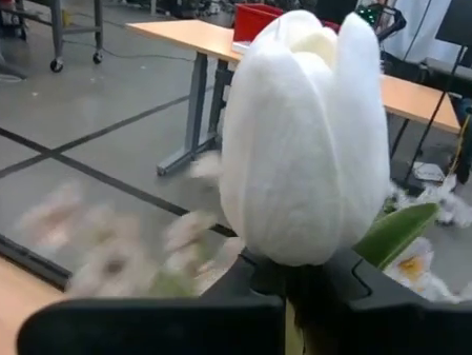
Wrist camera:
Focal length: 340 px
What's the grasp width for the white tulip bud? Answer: 3.9 cm
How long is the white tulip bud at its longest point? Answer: 6.4 cm
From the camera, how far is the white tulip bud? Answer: 7.1 cm
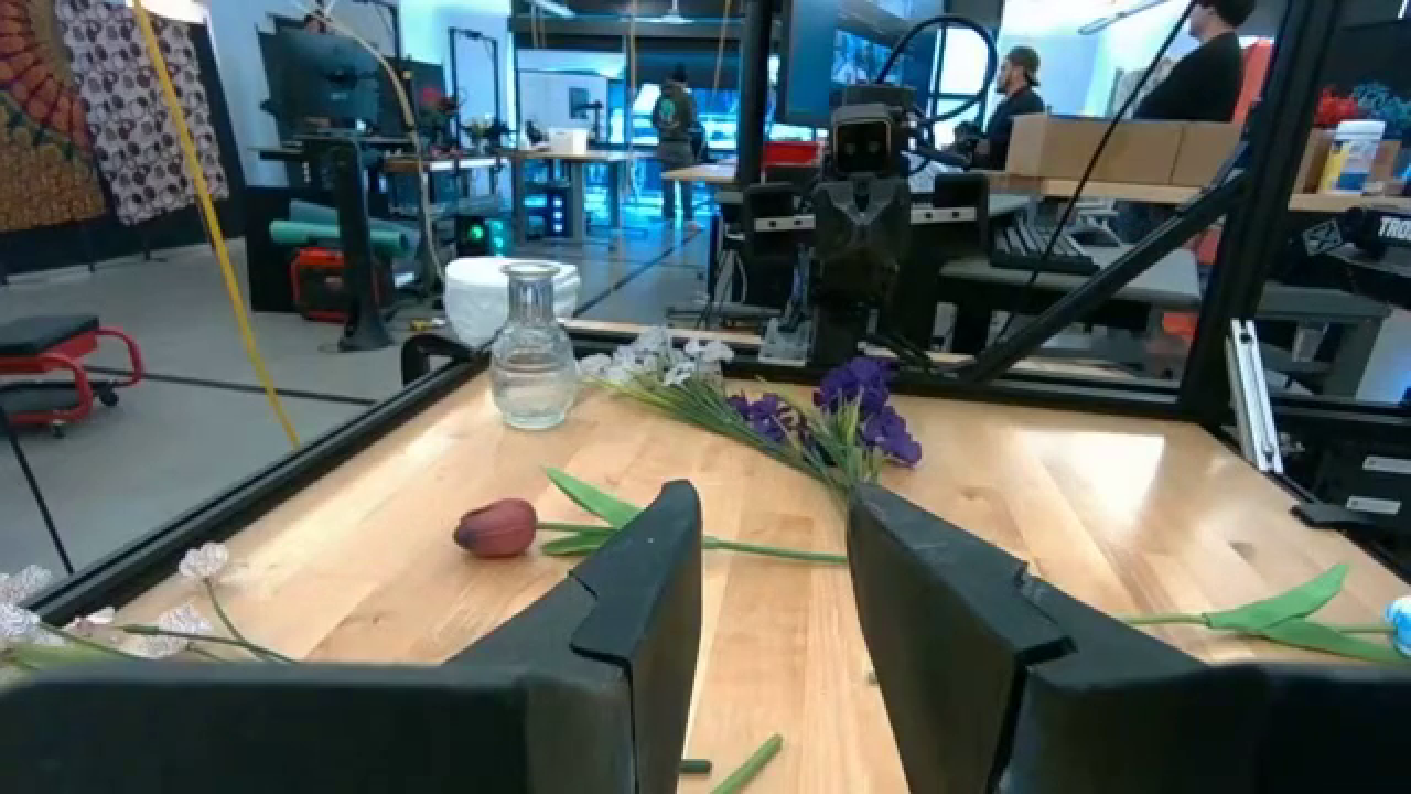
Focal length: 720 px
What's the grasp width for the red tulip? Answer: 4.5 cm
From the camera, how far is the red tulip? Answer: 41.0 cm
